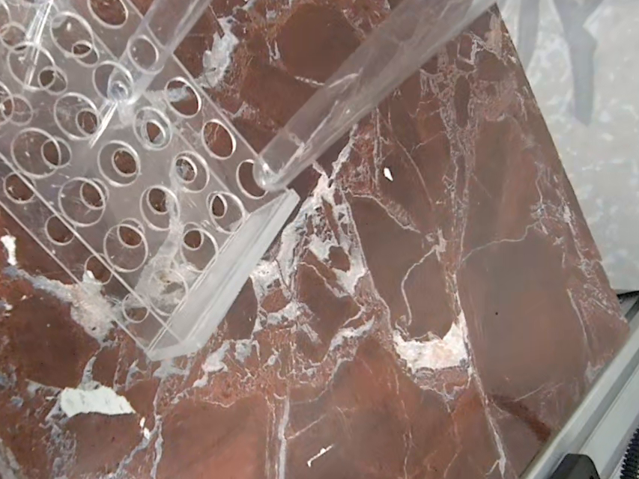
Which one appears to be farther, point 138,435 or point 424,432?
point 424,432

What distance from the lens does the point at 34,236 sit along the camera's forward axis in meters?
0.159

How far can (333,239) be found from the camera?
0.264 meters

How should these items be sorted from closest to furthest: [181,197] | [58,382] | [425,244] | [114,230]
[58,382], [114,230], [181,197], [425,244]

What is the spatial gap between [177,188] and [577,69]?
0.413 meters

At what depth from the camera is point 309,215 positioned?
256 mm

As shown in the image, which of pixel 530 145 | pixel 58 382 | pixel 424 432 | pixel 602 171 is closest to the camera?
pixel 58 382

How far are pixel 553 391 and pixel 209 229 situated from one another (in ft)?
0.861

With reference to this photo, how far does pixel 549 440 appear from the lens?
0.348 m

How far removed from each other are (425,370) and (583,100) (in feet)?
1.054

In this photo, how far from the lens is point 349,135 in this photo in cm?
29.1

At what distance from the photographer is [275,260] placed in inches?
9.23

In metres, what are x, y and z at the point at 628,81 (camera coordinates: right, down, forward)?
(0.230, -0.113, 0.489)

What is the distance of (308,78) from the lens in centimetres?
28.1

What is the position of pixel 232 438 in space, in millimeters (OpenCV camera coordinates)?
(-35, 75, 196)

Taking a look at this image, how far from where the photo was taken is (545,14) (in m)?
0.506

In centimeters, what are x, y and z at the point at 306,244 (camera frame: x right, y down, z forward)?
(-0.9, 0.3, 25.0)

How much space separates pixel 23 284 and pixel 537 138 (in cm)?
38.7

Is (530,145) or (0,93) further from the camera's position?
(530,145)

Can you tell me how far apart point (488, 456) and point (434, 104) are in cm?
19.9

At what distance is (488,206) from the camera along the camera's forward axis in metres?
0.368

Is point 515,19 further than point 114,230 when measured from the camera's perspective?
Yes

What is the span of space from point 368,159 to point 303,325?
0.103m
